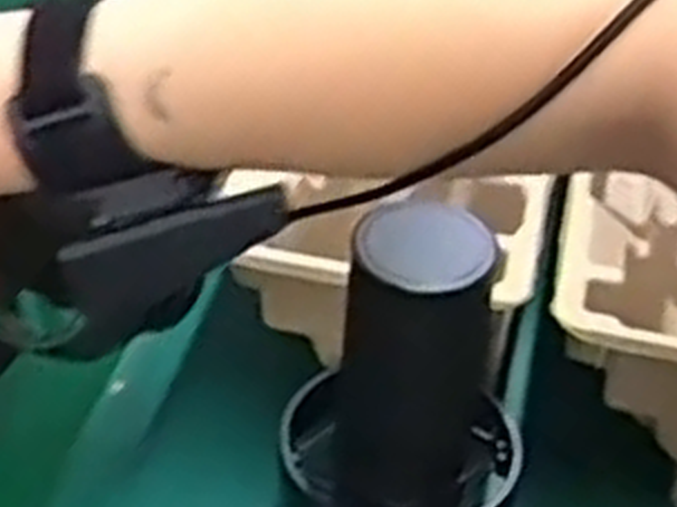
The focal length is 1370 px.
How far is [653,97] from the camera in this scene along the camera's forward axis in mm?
344

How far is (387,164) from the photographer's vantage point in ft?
1.28

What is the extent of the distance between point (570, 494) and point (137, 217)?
0.940 ft

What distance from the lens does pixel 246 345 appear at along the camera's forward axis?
641mm

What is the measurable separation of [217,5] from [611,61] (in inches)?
4.43

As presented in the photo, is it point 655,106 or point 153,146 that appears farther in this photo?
point 153,146

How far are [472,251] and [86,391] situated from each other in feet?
0.78

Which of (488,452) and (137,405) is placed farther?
(137,405)

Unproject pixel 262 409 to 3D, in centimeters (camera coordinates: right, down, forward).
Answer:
(-3.6, 7.4, 64.7)

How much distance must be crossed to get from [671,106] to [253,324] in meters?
0.33

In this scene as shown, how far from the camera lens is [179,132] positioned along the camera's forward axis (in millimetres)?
386

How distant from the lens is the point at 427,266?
1.622 ft

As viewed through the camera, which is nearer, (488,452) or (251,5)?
(251,5)

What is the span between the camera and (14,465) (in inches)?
25.24

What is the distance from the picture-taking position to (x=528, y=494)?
24.21 inches

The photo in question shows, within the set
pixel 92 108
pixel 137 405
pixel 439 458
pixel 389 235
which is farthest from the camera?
pixel 137 405

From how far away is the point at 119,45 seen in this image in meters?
0.39

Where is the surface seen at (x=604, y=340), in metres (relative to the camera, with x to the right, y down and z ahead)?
(0.108, 0.036, 0.559)

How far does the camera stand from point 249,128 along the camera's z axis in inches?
15.26

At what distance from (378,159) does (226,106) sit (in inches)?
1.79

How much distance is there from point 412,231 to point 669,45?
0.18 m

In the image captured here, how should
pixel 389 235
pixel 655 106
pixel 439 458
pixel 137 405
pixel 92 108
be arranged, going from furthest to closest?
pixel 137 405
pixel 439 458
pixel 389 235
pixel 92 108
pixel 655 106

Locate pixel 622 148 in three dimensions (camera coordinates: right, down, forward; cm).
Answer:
(7.4, -2.7, 35.9)
